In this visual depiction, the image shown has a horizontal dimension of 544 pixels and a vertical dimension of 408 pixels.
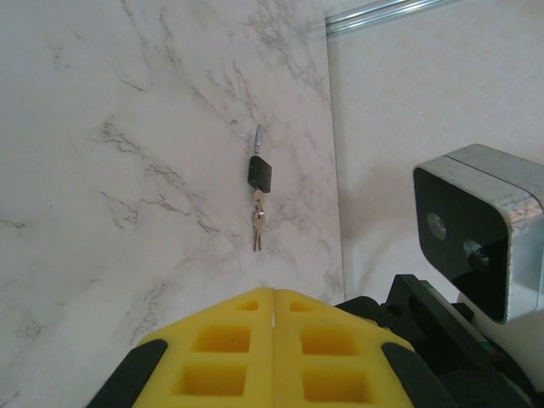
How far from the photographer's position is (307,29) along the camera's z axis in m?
0.591

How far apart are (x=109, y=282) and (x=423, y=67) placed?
28.98 inches

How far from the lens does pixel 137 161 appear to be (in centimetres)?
19.9

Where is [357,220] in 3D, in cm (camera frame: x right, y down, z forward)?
(18.7, 3.9, 71.9)

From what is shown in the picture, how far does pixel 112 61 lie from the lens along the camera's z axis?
7.43 inches

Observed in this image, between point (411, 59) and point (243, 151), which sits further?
point (411, 59)

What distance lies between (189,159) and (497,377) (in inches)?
8.39

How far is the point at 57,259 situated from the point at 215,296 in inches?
5.18

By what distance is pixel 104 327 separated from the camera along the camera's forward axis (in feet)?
0.556

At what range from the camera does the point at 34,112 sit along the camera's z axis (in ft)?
0.482

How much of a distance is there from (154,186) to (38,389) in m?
0.117

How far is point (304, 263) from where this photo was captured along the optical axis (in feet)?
1.519

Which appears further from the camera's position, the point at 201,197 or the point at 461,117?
the point at 461,117

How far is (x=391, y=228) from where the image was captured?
2.264 feet

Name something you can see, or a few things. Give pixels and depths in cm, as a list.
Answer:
- black padlock (259, 173): 33.3 cm

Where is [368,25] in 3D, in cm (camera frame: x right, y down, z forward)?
(22.0, -40.0, 74.3)

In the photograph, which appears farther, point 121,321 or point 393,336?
point 121,321

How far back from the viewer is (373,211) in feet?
2.321
